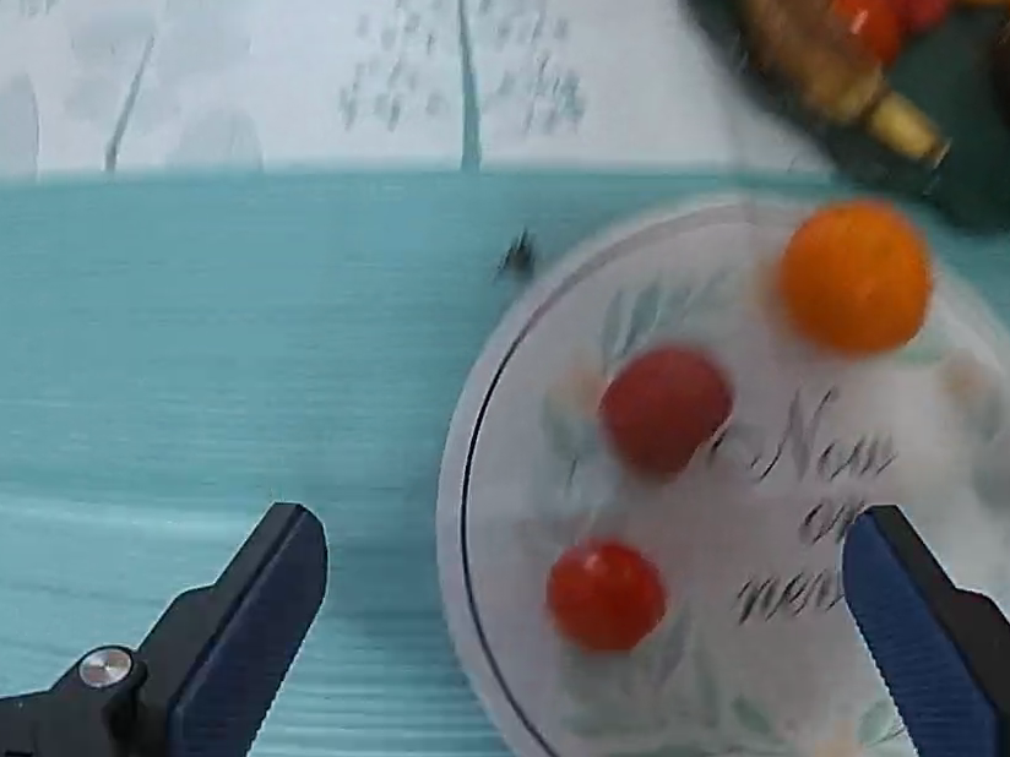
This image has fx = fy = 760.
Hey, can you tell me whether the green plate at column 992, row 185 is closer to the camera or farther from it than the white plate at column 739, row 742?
Farther
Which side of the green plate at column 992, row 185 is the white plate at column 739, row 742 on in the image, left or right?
Left
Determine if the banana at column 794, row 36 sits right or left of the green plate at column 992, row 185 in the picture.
Left
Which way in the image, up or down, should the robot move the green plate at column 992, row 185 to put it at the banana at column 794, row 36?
Up
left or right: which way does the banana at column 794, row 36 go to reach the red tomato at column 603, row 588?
Left
